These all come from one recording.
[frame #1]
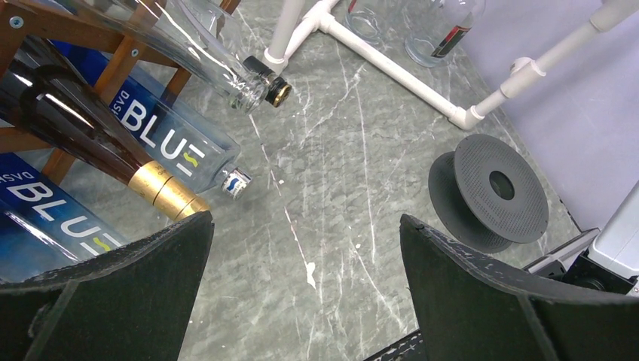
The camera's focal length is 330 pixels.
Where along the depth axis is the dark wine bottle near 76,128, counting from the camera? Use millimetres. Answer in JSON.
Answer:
{"estimate_mm": 245}
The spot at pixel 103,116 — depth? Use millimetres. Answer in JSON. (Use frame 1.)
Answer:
{"estimate_mm": 259}
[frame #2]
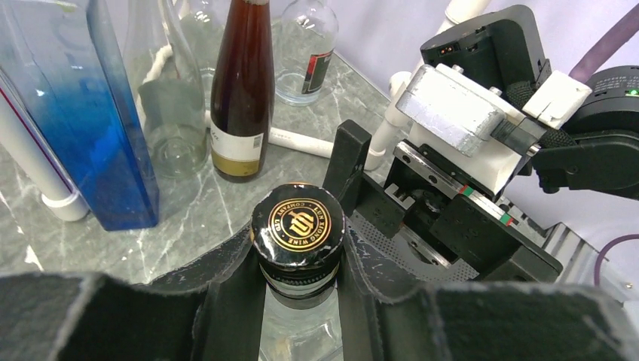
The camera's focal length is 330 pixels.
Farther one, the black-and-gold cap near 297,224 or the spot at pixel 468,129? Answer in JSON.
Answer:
{"estimate": "spot at pixel 468,129"}
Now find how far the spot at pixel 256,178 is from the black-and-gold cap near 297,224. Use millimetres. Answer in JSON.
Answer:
{"estimate_mm": 382}
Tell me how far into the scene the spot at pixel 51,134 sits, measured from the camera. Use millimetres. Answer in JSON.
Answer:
{"estimate_mm": 248}
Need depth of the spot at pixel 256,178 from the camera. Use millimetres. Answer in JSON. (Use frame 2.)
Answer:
{"estimate_mm": 477}
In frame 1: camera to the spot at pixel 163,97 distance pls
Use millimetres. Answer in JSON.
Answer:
{"estimate_mm": 347}
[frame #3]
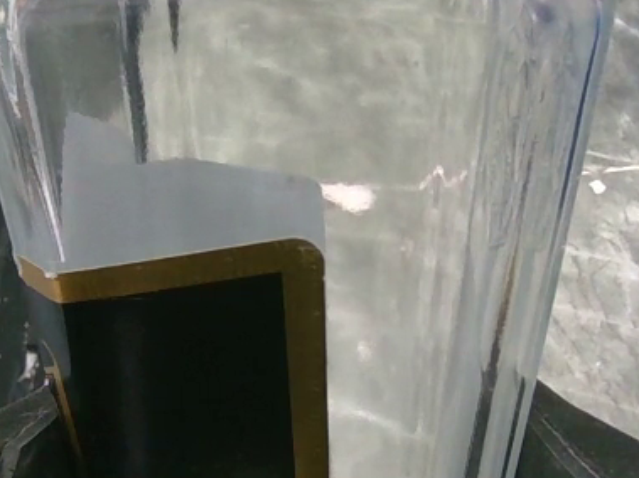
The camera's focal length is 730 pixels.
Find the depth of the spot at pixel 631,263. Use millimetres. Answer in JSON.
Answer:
{"estimate_mm": 312}
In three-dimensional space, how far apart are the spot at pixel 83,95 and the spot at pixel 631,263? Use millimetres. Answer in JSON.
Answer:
{"estimate_mm": 290}
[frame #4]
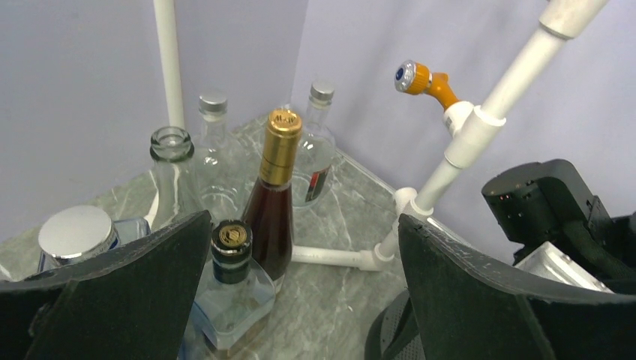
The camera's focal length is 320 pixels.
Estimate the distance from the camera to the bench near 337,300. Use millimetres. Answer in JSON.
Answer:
{"estimate_mm": 504}
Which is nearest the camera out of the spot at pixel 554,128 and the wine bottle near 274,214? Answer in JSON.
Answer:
{"estimate": "wine bottle near 274,214"}
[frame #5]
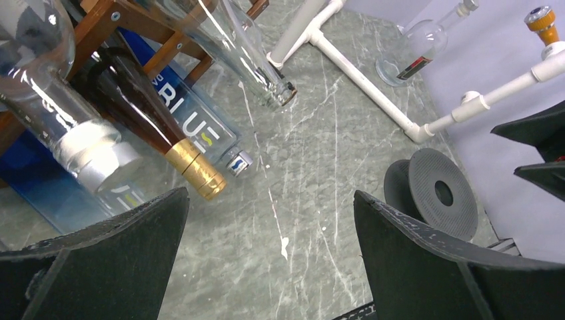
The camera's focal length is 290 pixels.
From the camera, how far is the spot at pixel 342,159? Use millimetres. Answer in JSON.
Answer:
{"estimate_mm": 573}
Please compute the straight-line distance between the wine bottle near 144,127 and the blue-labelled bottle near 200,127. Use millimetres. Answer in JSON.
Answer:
{"estimate_mm": 87}
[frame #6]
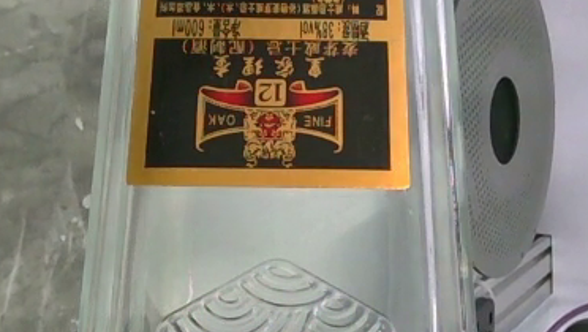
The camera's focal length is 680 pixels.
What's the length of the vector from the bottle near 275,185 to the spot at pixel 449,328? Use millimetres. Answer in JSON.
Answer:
{"estimate_mm": 36}
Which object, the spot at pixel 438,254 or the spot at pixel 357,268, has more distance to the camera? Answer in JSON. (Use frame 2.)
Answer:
{"estimate": "spot at pixel 438,254"}
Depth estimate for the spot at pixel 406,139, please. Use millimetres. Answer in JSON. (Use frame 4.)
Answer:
{"estimate_mm": 660}
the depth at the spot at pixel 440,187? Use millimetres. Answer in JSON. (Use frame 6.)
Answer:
{"estimate_mm": 112}
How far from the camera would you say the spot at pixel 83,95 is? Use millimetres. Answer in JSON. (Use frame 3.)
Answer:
{"estimate_mm": 69}
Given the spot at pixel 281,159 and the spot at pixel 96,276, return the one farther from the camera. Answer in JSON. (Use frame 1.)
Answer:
{"estimate": "spot at pixel 281,159"}
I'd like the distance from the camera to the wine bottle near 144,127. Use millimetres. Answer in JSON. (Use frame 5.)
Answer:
{"estimate_mm": 269}
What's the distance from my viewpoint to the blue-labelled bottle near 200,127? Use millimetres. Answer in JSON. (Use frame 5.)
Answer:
{"estimate_mm": 351}
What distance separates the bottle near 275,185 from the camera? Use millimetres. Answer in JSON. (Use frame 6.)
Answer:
{"estimate_mm": 110}
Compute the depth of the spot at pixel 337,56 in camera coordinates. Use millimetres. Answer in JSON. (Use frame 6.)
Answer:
{"estimate_mm": 117}
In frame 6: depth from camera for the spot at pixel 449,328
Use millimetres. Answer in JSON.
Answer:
{"estimate_mm": 107}
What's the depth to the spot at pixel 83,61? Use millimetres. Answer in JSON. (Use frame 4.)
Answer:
{"estimate_mm": 404}
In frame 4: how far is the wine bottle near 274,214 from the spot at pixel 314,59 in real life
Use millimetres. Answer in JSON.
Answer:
{"estimate_mm": 498}
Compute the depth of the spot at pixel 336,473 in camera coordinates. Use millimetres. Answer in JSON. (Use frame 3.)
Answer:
{"estimate_mm": 91}
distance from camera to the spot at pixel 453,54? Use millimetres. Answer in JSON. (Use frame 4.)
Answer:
{"estimate_mm": 528}
